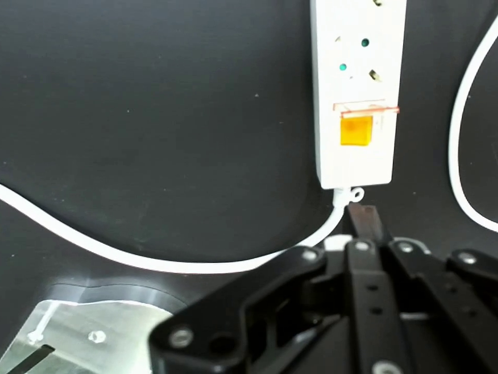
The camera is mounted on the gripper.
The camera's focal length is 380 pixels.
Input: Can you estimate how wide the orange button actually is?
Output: 0.020 m.
